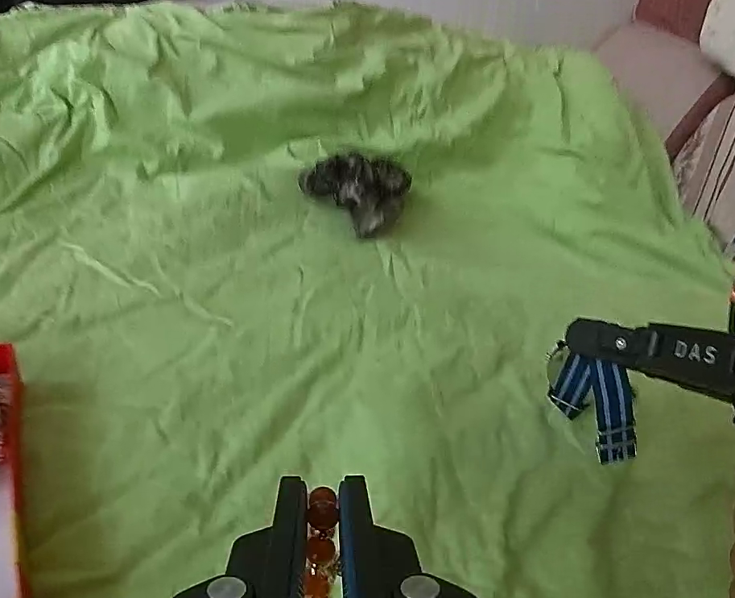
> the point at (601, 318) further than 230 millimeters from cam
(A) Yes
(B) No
A
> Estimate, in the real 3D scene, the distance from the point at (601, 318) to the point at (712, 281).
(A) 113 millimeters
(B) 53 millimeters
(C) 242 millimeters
C
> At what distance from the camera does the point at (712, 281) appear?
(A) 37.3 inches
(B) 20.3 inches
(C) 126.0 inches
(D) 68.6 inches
B
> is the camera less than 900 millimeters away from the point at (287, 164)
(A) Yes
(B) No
A
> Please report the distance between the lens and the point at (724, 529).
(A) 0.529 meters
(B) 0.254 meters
B
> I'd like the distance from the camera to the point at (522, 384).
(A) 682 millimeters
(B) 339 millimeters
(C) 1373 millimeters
B
